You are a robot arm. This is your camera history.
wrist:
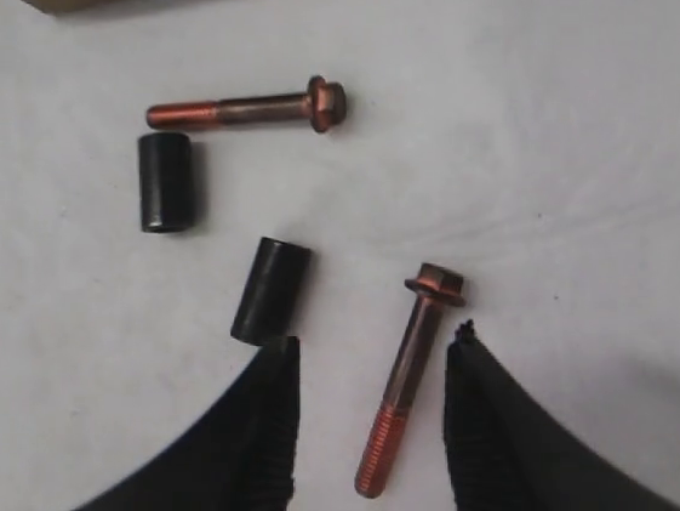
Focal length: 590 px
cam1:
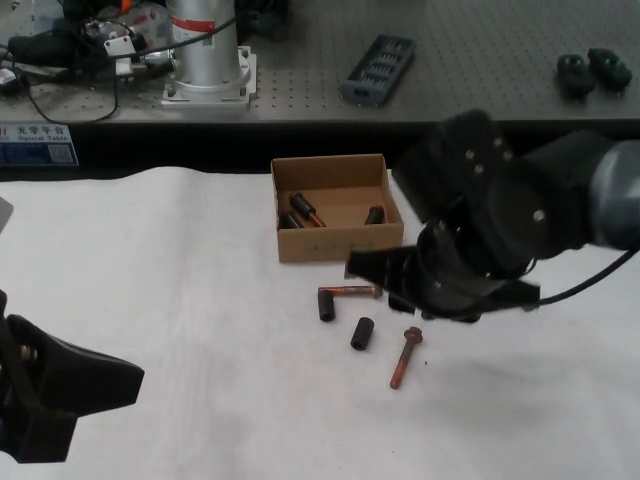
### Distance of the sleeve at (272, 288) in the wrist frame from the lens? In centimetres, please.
18.6

